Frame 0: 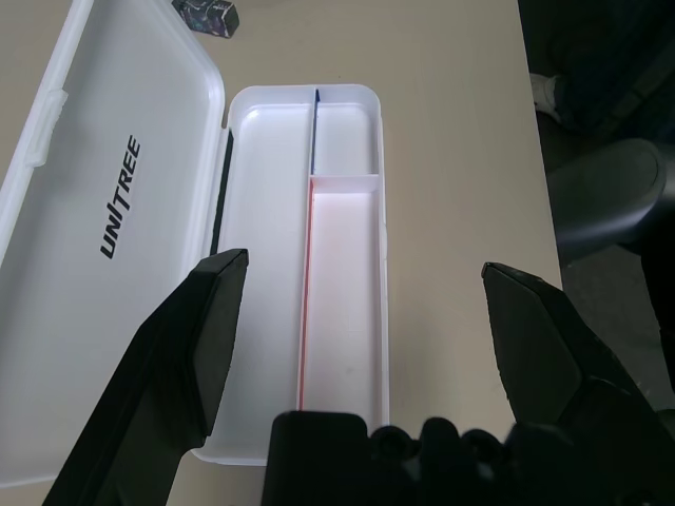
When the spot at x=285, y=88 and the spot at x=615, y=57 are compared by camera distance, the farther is the spot at x=615, y=57.
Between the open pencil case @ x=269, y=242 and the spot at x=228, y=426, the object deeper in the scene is the open pencil case @ x=269, y=242.
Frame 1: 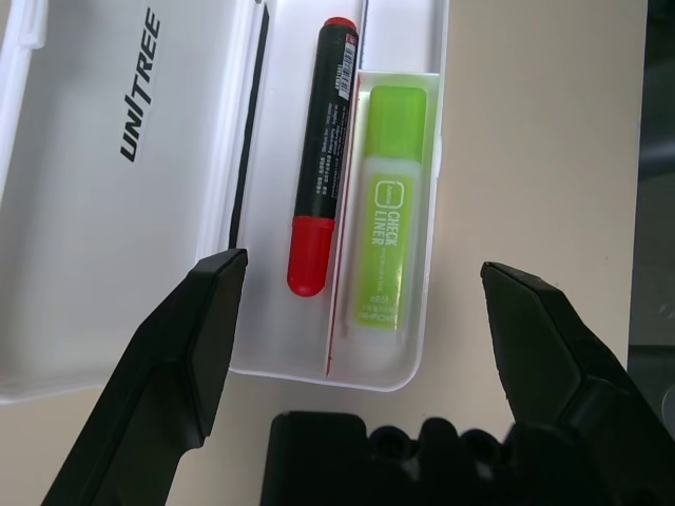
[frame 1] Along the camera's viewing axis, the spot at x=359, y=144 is 18.3 centimeters out.
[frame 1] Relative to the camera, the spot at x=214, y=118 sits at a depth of 17.8 centimeters.
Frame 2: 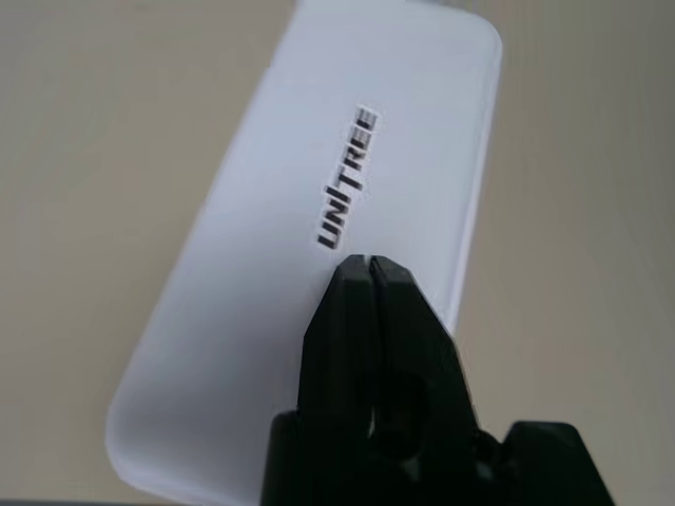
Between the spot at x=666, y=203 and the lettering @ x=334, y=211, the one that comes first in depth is the lettering @ x=334, y=211.
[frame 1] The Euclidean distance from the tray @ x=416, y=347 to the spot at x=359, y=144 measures 9.0 centimeters.
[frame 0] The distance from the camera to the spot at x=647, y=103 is 103.1 centimeters.
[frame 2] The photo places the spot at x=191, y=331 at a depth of 11.8 centimeters.
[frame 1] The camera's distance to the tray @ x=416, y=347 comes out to 17.0 centimeters.
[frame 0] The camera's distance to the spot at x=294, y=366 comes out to 18.8 centimeters.
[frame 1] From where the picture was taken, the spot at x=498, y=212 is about 18.1 centimeters away.
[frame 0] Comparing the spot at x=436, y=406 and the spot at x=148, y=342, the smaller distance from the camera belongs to the spot at x=148, y=342.
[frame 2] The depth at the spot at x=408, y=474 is 5.7 centimeters.
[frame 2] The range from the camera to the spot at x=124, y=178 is 14.7 centimeters.
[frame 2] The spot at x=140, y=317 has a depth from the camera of 13.0 centimeters.
